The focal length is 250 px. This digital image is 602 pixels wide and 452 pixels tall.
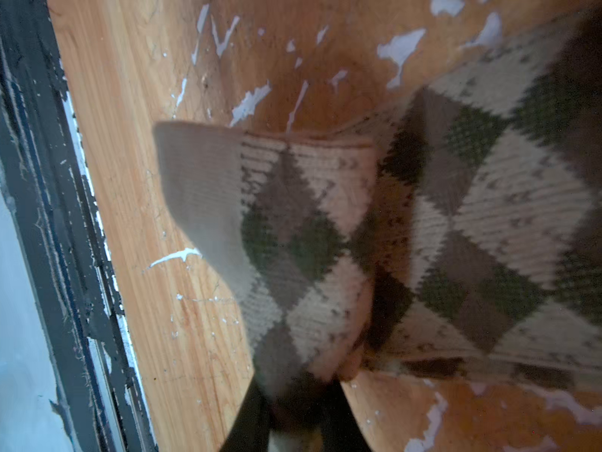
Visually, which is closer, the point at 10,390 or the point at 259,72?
the point at 259,72

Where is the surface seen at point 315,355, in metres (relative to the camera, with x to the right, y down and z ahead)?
(0.004, 0.032, 0.068)

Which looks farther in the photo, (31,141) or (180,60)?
(31,141)

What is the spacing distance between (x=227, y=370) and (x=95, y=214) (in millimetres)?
131

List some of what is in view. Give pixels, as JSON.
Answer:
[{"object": "argyle sock", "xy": [313, 219]}]

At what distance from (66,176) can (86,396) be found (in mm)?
169

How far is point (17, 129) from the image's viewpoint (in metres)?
0.185

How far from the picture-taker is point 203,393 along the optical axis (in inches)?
5.82

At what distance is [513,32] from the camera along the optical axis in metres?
0.070

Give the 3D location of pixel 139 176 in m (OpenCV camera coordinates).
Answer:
(-0.092, -0.026, 0.140)

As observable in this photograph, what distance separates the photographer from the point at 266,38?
0.098 m

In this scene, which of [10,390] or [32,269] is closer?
[32,269]

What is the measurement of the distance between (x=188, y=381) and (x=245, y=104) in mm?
149

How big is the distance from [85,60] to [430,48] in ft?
0.600

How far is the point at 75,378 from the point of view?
0.213 meters

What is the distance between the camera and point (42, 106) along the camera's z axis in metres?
0.173

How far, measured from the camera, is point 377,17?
8.2cm

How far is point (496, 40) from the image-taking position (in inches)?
2.84
